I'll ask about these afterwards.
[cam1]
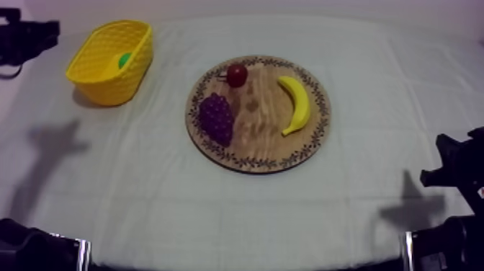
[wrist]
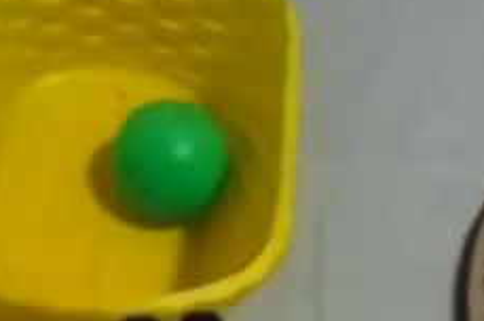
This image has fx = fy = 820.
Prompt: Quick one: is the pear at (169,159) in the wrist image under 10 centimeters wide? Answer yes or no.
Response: yes

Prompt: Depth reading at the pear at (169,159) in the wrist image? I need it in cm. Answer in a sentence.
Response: The pear at (169,159) in the wrist image appears at a camera distance of 45.1 centimeters.

